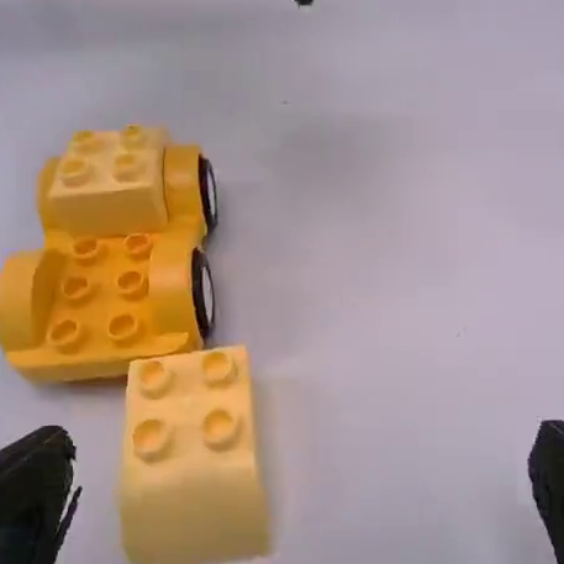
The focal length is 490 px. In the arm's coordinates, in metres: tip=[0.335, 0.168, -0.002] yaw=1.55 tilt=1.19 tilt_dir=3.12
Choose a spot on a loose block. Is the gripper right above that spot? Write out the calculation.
Loose block: at (195, 478)
Where the gripper would land: (308, 512)
Offset right in the picture ≈ -0.026 m
Offset up in the picture ≈ 0.002 m
Picture right, in the arm's axes = (cos(yaw), sin(yaw)) = (cos(1.55), sin(1.55)) = (0.021, 1.000)
Picture up, in the arm's axes = (-sin(yaw), cos(yaw)) = (-1.000, 0.021)
Move = offset right × picture right + offset up × picture up = -0.026 × (0.021, 1.000) + 0.002 × (-1.000, 0.021) = (-0.003, -0.026) m
Goal = tip + move = (0.335, 0.168) + (-0.003, -0.026) = (0.332, 0.142) m
Distance to move = √((-0.003)² + (-0.026)²) = 0.026 m
Lined up (within 0.02 m)? 0.026 ≥ 0.02, so no
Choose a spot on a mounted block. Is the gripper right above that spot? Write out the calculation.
Mounted block: at (109, 196)
Where the gripper would land: (308, 512)
Offset right in the picture ≈ -0.062 m
Offset up in the picture ≈ 0.083 m
Picture right, in the arm's axes = (cos(yaw), sin(yaw)) = (cos(1.55), sin(1.55)) = (0.021, 1.000)
Picture up, in the arm's axes = (-sin(yaw), cos(yaw)) = (-1.000, 0.021)
Move = offset right × picture right + offset up × picture up = -0.062 × (0.021, 1.000) + 0.083 × (-1.000, 0.021) = (-0.084, -0.060) m
Goal = tip + move = (0.335, 0.168) + (-0.084, -0.060) = (0.251, 0.108) m
Distance to move = √((-0.084)² + (-0.060)²) = 0.103 m
Lined up (within 0.02 m)? 0.103 ≥ 0.02, so no
